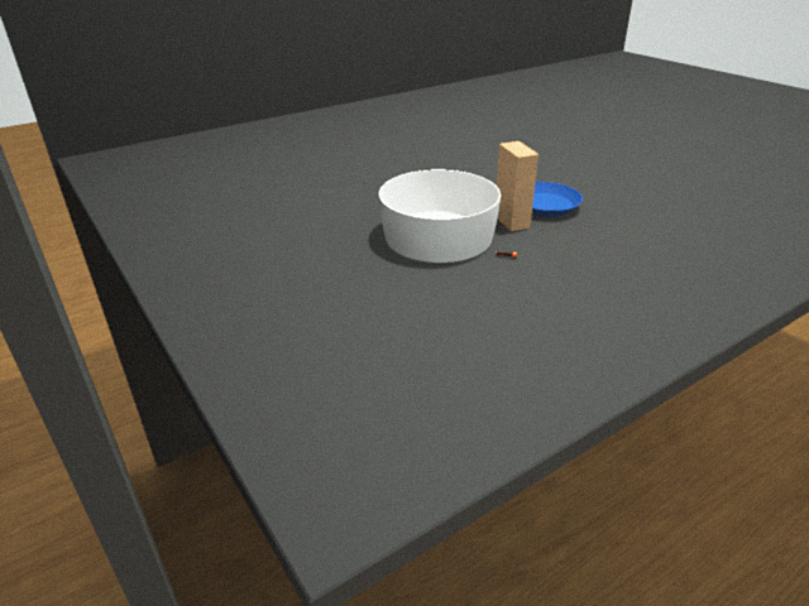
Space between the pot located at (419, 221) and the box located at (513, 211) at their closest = 2.2 centimetres
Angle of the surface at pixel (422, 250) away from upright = 8 degrees
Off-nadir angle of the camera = 56 degrees
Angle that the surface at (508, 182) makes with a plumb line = 0 degrees
